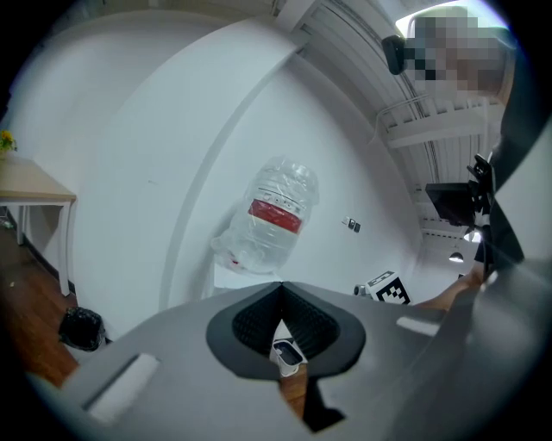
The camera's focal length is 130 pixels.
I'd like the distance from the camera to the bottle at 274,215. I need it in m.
It's about 0.461 meters away.
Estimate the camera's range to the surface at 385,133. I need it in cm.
About 152.8 centimeters from the camera.
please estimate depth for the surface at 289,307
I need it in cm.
About 9.2 centimeters.
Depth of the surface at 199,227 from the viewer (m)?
0.699 meters or so.
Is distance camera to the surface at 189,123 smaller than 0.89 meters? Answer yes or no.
yes
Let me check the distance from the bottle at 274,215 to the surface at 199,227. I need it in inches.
roughly 20.2 inches
